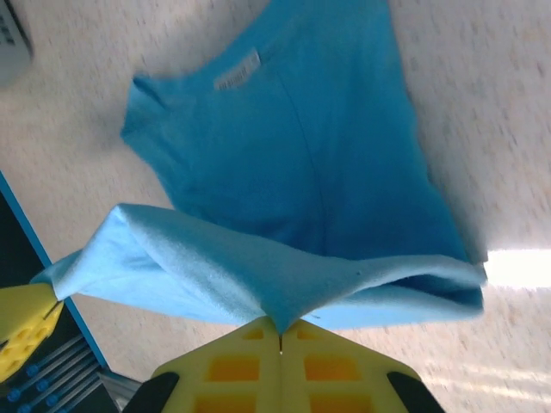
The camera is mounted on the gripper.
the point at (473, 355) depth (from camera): 230 mm
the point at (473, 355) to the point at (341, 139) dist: 174 mm
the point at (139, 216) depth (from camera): 155 mm
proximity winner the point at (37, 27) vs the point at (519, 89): the point at (519, 89)
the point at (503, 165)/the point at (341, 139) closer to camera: the point at (503, 165)
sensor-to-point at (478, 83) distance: 168 mm
